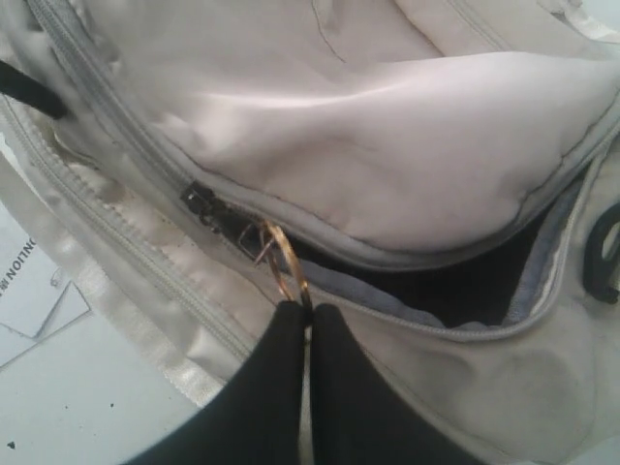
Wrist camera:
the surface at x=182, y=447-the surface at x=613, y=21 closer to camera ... surface at x=182, y=447
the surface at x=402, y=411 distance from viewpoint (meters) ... 0.075
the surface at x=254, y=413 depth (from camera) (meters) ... 0.071
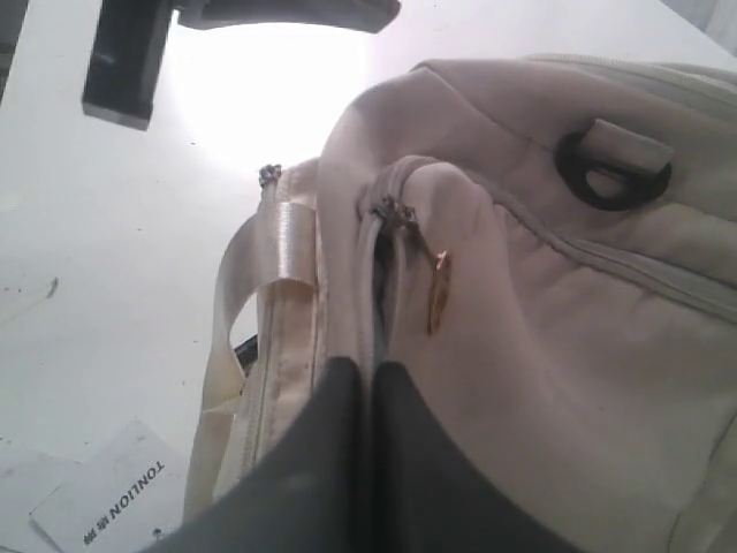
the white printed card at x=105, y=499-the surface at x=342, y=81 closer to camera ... white printed card at x=105, y=499
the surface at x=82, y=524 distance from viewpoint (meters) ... 0.283
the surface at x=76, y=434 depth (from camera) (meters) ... 0.314
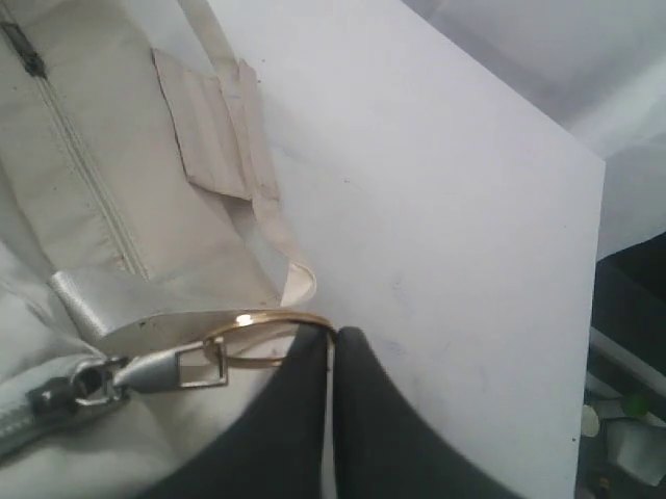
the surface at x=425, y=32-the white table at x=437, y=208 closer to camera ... white table at x=437, y=208
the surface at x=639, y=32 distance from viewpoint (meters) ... 0.528
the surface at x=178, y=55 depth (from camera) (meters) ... 0.374
